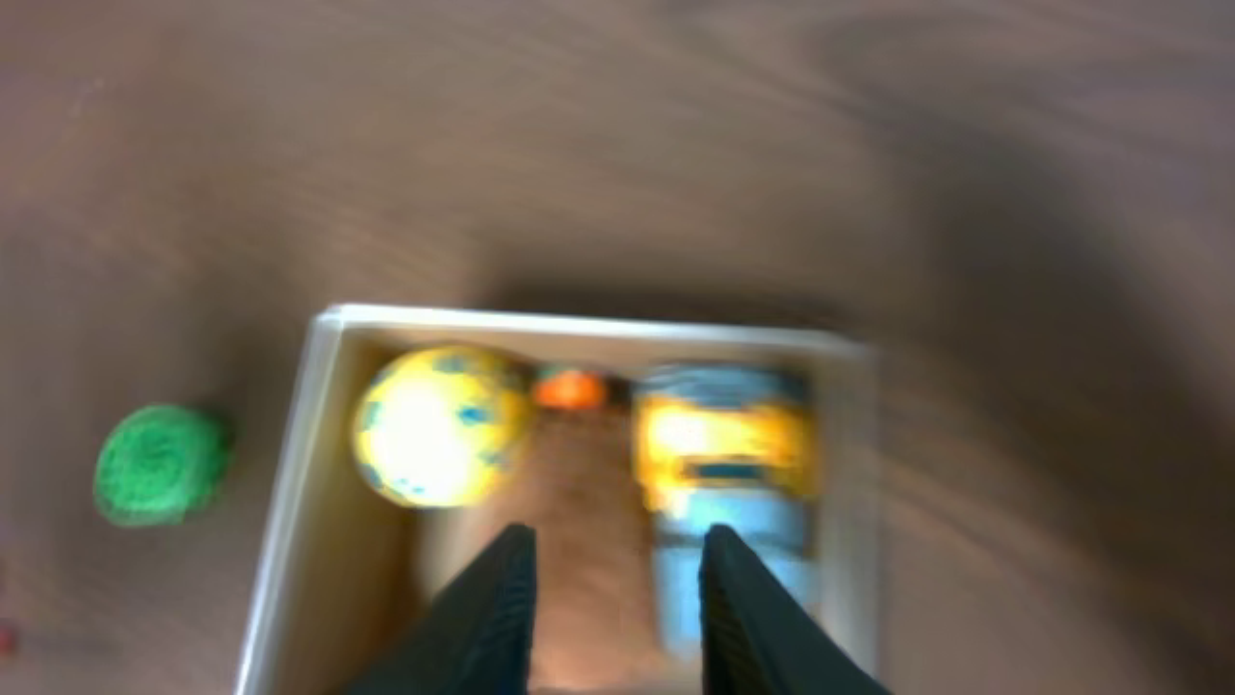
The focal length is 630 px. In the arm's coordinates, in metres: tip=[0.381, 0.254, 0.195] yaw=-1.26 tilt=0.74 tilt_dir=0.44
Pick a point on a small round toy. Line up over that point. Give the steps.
Small round toy: pixel (444, 414)
Where the gripper would land: (659, 555)
Gap right in the picture ≈ -0.075 m
Gap up in the picture ≈ 0.048 m
Picture right, in the arm's axes = (cos(yaw), sin(yaw)) = (cos(-1.26), sin(-1.26)) = (0.306, -0.952)
Picture up, in the arm's axes = (-sin(yaw), cos(yaw)) = (0.952, 0.306)
Move = gap right × picture right + gap up × picture up = -0.075 × (0.306, -0.952) + 0.048 × (0.952, 0.306) = (0.023, 0.086) m
Target = tip + move = (0.381, 0.254) + (0.023, 0.086) = (0.404, 0.340) m
Distance to move = √(0.023² + 0.086²) = 0.089 m
Already lined up (within 0.02 m)? 0.089 ≥ 0.02, so no
